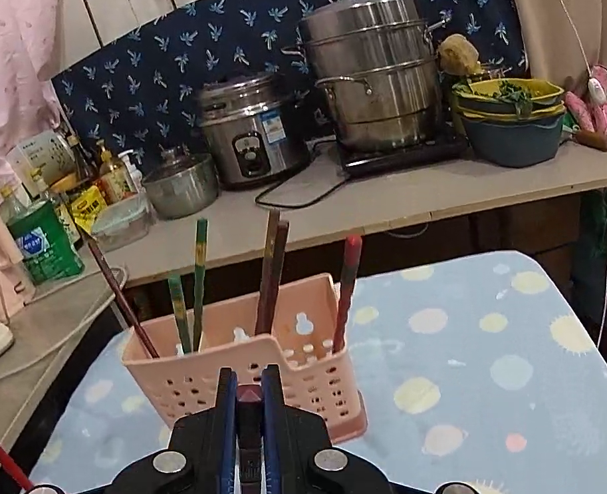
Question: distance from camera to the grey counter at x=481, y=192?
Answer: 67.6 cm

Question: Between the tall steel steamer pot at x=371, y=76 and the spot at pixel x=424, y=178, what's the distance?
Answer: 22.4 cm

Question: Compute the depth of the tall steel steamer pot at x=371, y=76 in camera coordinates.
Answer: 75.5 cm

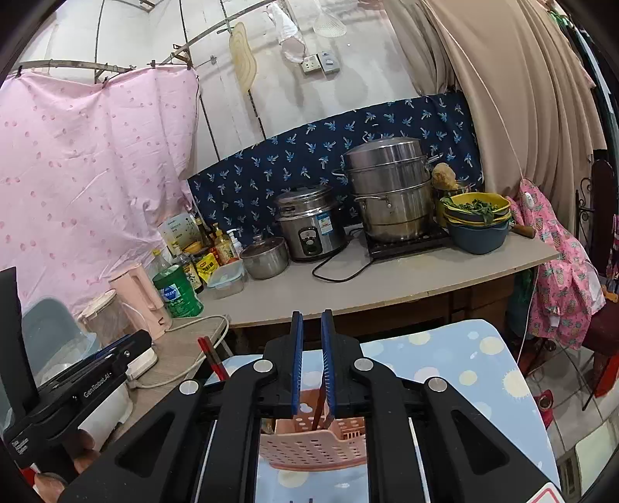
Question: distance from camera to the desk at x=464, y=360?
Answer: 35.6 cm

Question: Between the desk at x=464, y=360 and the spot at pixel x=218, y=192, what's the distance?
Answer: 122.4 cm

Question: Compute the depth of the spot at pixel x=352, y=399 in camera coordinates.
Answer: 6.4 cm

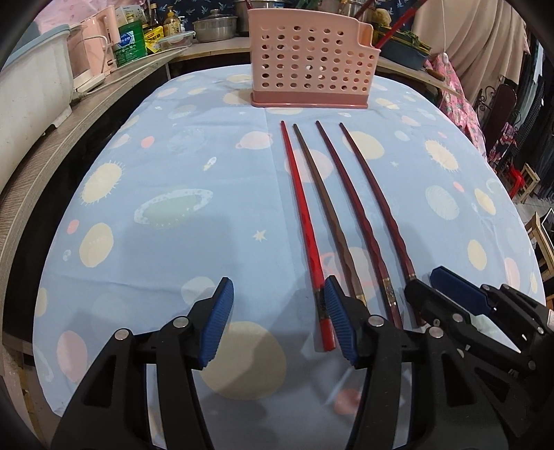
Question: distance from camera to the pink perforated utensil holder at x=309, y=57?
Answer: 21.2 cm

Question: Between the pink perforated utensil holder at x=309, y=57 and the spot at pixel x=103, y=242, what's the distance?
Answer: 31.4 cm

Question: Compute the depth of the spot at pixel x=426, y=277 in camera coordinates.
Answer: 13.5 cm

